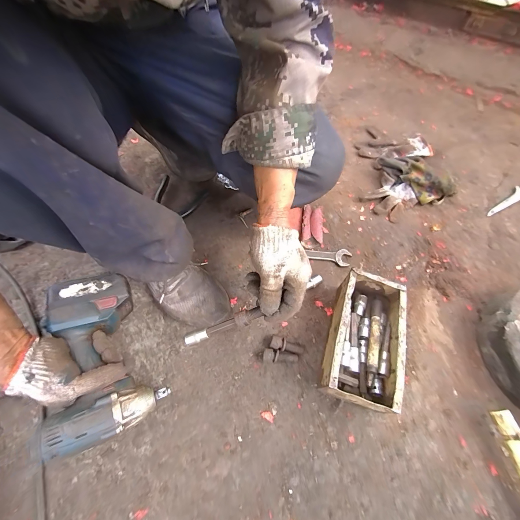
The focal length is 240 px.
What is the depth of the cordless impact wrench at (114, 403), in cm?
38.9
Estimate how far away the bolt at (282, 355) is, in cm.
43.8
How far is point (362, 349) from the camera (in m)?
0.38
